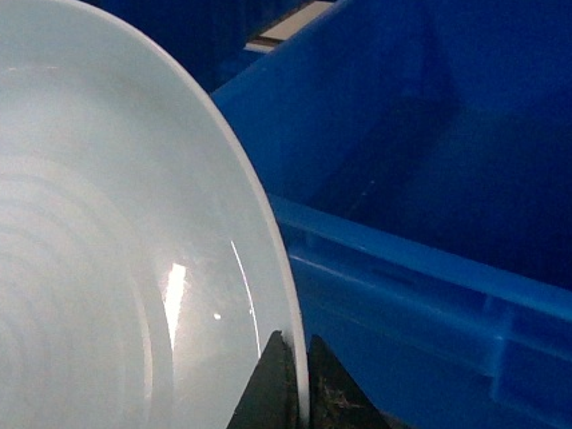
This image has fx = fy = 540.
measured depth of the blue tray located at 397,257: 23.5 cm
pixel 56,83 depth estimate: 12.5 cm
Euclidean distance pixel 88,381 to the blue tray located at 397,257: 15.2 cm
camera range to pixel 531,243: 48.2 cm
